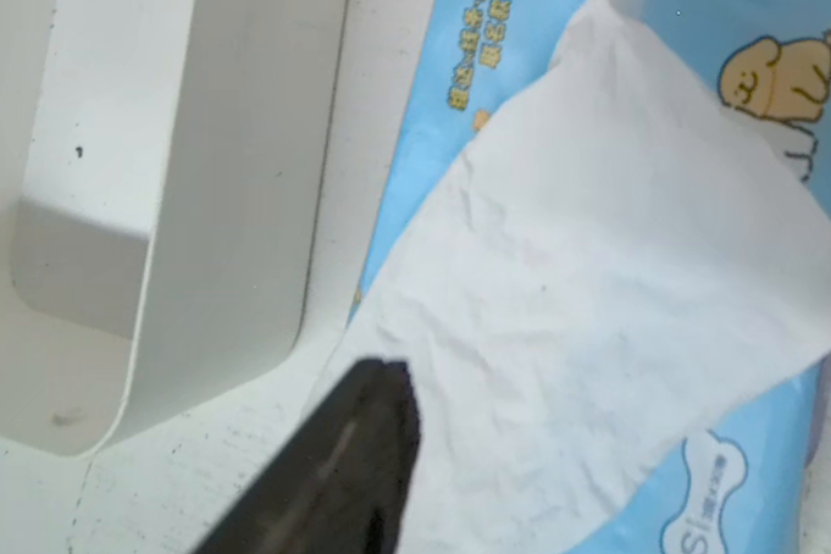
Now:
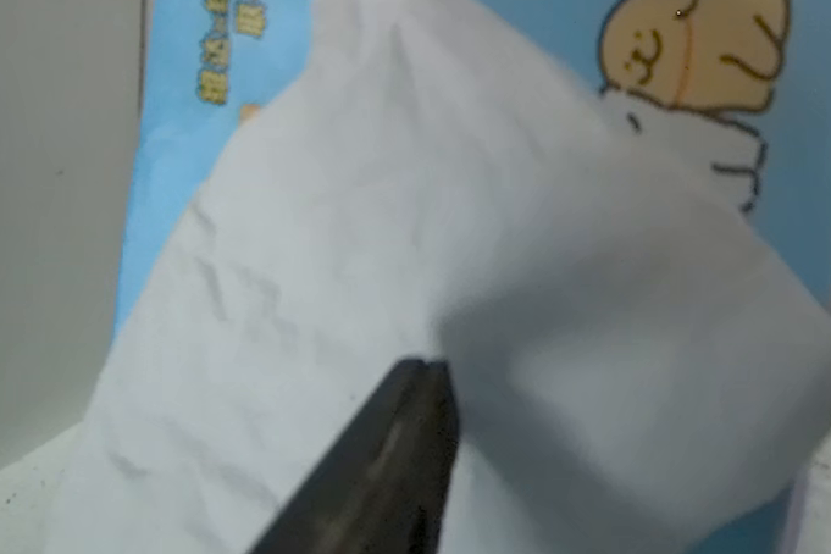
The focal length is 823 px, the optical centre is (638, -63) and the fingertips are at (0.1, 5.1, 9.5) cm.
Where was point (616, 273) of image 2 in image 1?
[723, 210]
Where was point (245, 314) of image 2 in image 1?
[485, 227]
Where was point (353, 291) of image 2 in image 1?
[555, 214]
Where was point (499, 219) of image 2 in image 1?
[653, 170]
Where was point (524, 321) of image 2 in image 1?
[673, 235]
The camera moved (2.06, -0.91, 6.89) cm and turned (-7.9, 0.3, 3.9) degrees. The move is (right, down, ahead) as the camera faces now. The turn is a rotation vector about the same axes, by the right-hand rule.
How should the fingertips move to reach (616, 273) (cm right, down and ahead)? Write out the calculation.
In image 1: (723, 210)
Lens distortion: small
Without the rotation = (723, 210) rotated by (7.9, -0.3, -3.9) degrees = (730, 83)
Disparity in y = 83 - 273 = -190 px
Pixels from centre = 83 - (-63) = 146 px
Depth = (focal length · move down - pixels from centre · move ahead) / disparity = (823 · (-0.91) - 146 · 6.89) / (-190) = (-748.93 - 1005.94) / (-190) = -1754.87 / (-190) = 9.2 cm
Right of the camera ≈ -0.3 cm
Down from the camera ≈ 3.5 cm
From the fingertips = (right, down, depth) - fingertips = (-0.3, 3.5, 9.2) - (0.1, 5.1, 9.5) = (-0.4, -1.6, -0.3) cm
Between the fingers? maybe
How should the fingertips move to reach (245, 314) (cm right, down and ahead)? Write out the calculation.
In image 1: (485, 227)
Lens distortion: small
Without the rotation = (485, 227) rotated by (7.9, -0.3, -3.9) degrees = (502, 114)
Disparity in x = 502 - 245 = 257 px
Pixels from centre = 502 - 638 = -136 px
Depth = (focal length · move right - pixels from centre · move ahead) / disparity = (823 · 2.06 - (-136) · 6.89) / 257 = (1695.38 - (-937.04)) / 257 = 2632.42 / 257 = 10.2 cm
Right of the camera ≈ -4.9 cm
Down from the camera ≈ 4.4 cm
From the fingertips = (right, down, depth) - fingertips = (-4.9, 4.4, 10.2) - (0.1, 5.1, 9.5) = (-5.0, -0.7, 0.7) cm
Between the fingers? no
